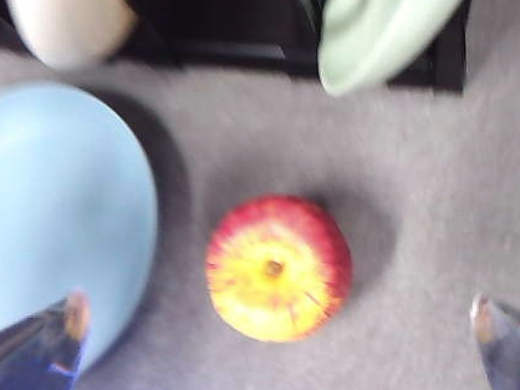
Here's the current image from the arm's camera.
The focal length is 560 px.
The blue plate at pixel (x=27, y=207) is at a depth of 37.7 cm.
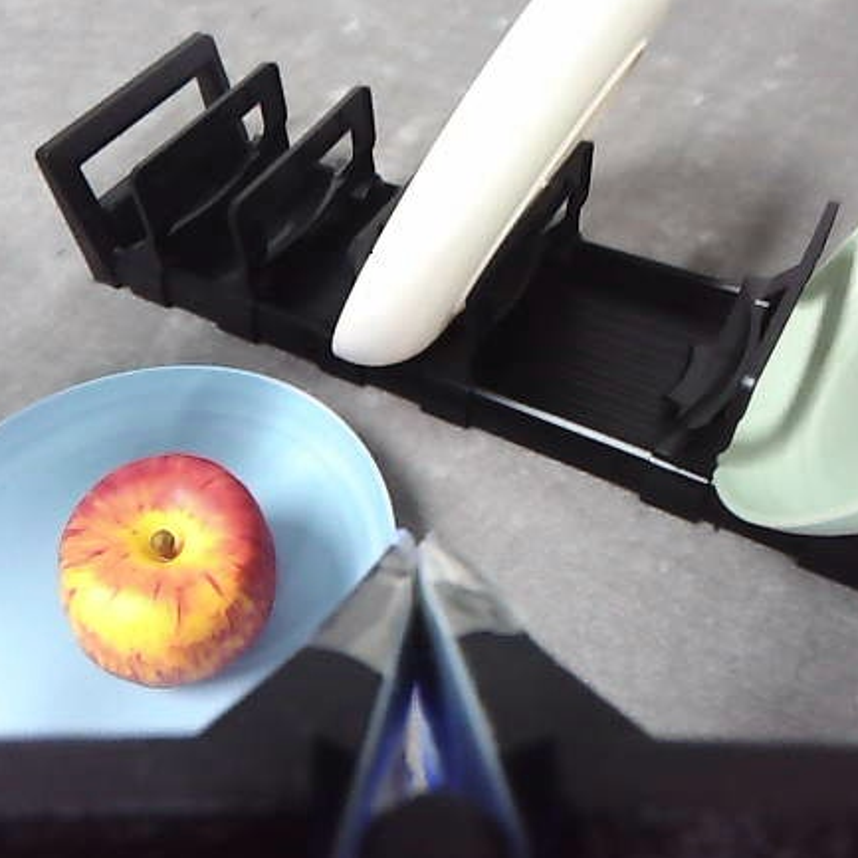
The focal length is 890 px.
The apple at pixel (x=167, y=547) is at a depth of 28.1 cm.
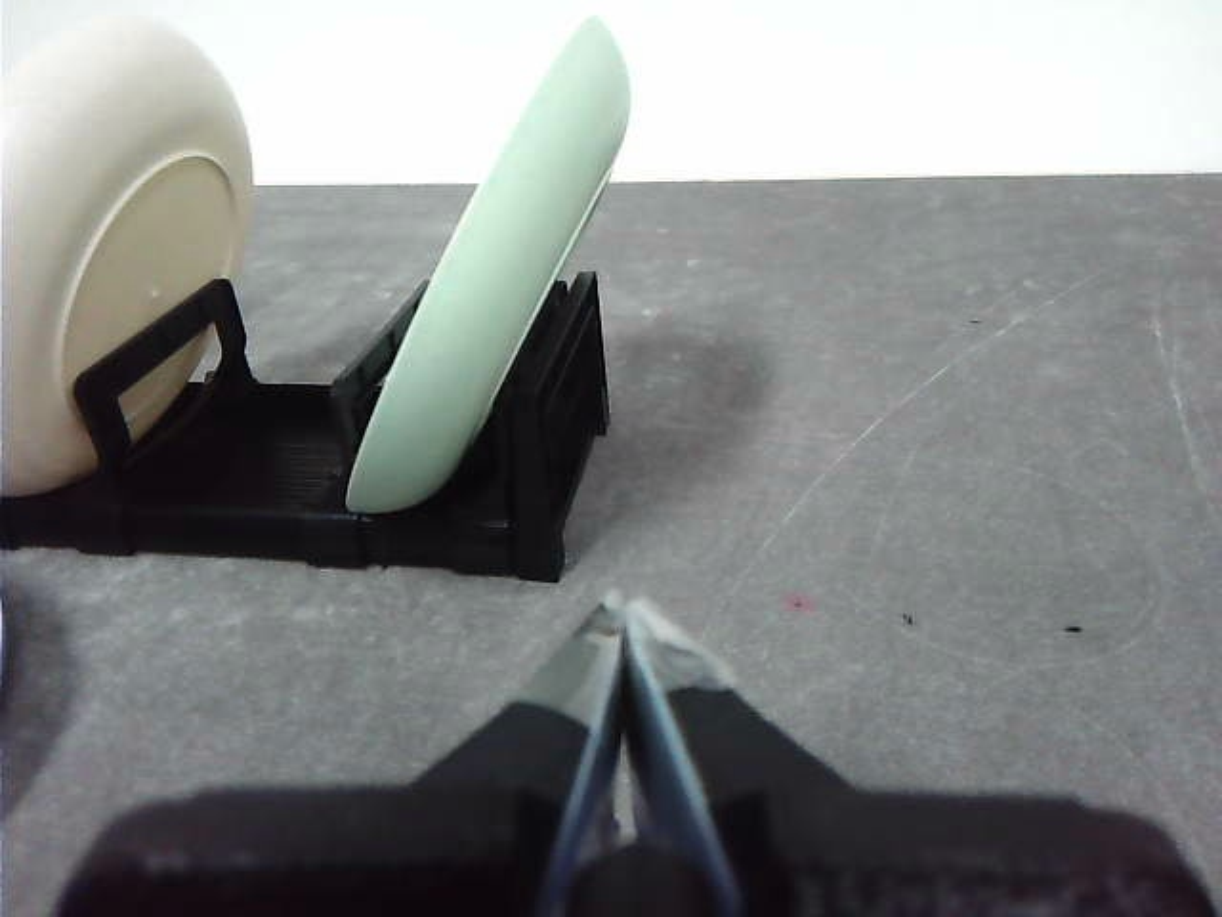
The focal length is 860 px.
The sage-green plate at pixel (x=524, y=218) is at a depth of 24.0 cm.
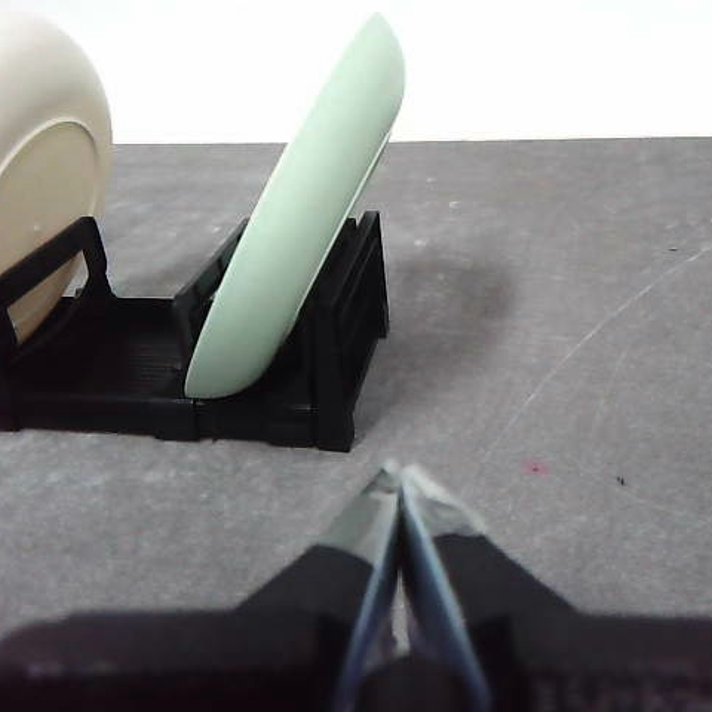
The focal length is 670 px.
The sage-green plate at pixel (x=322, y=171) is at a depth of 24.0 cm.
